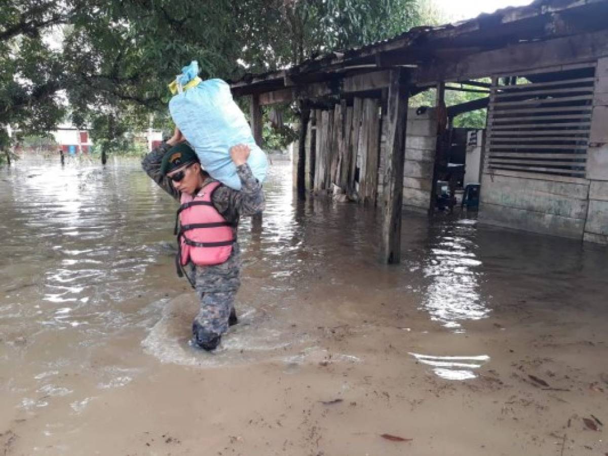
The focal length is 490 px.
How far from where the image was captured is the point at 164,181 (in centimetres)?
402

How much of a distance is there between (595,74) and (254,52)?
755 cm

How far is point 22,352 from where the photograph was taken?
3.94 meters

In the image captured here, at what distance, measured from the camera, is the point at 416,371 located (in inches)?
142

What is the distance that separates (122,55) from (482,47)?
11.5 metres

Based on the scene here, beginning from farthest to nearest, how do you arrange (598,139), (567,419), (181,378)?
(598,139) → (181,378) → (567,419)

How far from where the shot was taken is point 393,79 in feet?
19.7

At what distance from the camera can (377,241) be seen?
823cm

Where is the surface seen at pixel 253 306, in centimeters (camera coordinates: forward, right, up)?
(504, -52, -82)

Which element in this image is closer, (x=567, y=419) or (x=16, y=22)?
(x=567, y=419)

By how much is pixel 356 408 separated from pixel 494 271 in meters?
3.94

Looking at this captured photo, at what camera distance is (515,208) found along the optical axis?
877 centimetres

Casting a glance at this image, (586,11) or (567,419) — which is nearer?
(567,419)

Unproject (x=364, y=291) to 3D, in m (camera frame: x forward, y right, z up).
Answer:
(5.52, 0.68, -0.72)

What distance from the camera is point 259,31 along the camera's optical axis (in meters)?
11.4

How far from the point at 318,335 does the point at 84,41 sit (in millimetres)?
13075

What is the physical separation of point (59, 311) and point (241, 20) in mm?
7795

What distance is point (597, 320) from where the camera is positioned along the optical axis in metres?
4.52

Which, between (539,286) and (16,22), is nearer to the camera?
(539,286)

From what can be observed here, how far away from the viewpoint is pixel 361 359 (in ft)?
12.5

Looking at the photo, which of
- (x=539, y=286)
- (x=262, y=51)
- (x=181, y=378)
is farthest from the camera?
(x=262, y=51)

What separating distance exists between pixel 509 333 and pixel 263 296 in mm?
2525

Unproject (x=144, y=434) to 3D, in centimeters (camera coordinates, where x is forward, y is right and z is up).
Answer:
(286, -94, -122)
